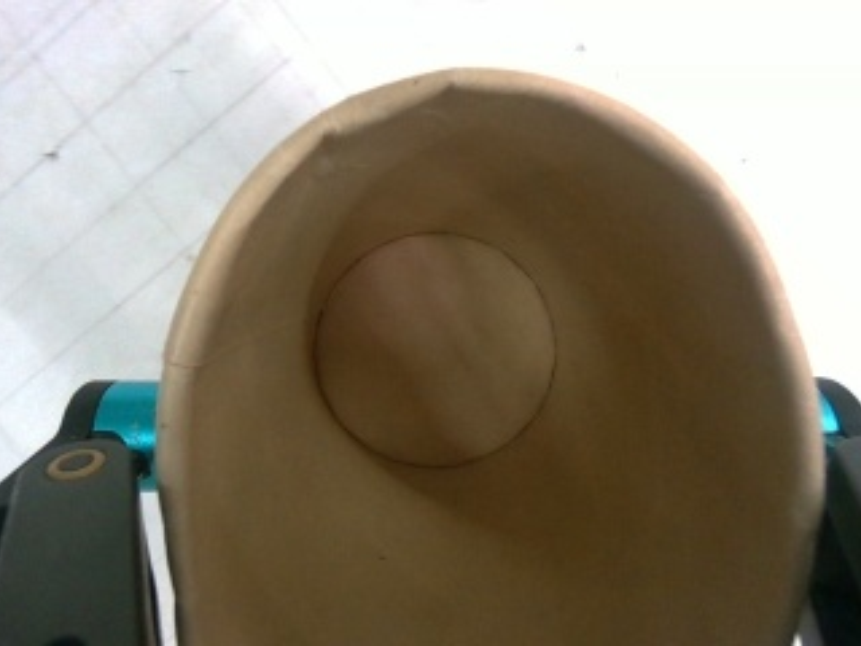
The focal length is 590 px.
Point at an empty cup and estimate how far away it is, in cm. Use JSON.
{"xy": [485, 405], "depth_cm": 11.6}
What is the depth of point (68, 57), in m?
0.14
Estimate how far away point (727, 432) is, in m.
0.07
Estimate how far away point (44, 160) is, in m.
0.14
